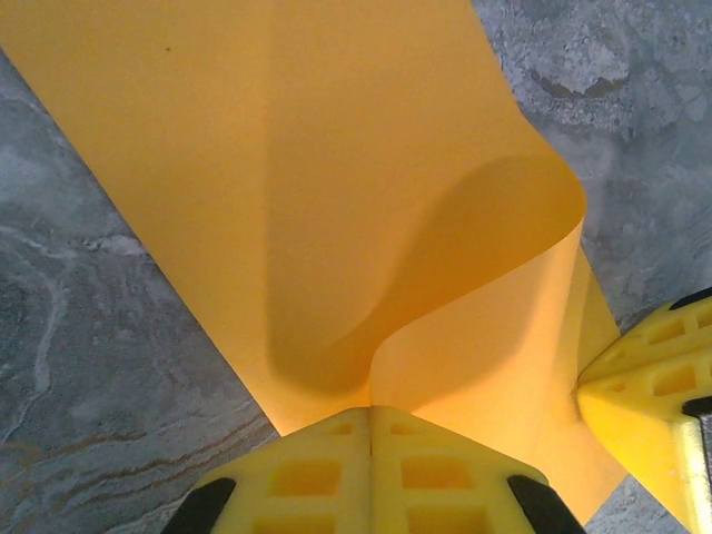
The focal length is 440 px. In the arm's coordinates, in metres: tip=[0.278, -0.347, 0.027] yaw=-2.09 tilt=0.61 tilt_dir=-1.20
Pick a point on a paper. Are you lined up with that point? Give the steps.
Paper: pixel (334, 189)
Spot straight below the gripper: (350, 417)
Gap right in the picture ≈ -0.006 m
Gap up in the picture ≈ 0.052 m
Picture right, in the arm's axes = (cos(yaw), sin(yaw)) = (cos(-2.09), sin(-2.09)) = (-0.496, -0.868)
Picture up, in the arm's axes = (-sin(yaw), cos(yaw)) = (0.868, -0.496)
Move = gap right · picture right + gap up · picture up = -0.006 · (-0.496, -0.868) + 0.052 · (0.868, -0.496) = (0.048, -0.021) m
New position = tip + move = (0.278, -0.347) + (0.048, -0.021) = (0.326, -0.368) m
Length of the move = √(0.048² + (-0.021)²) = 0.052 m
Lined up (within 0.02 m)? 0.052 ≥ 0.02, so no
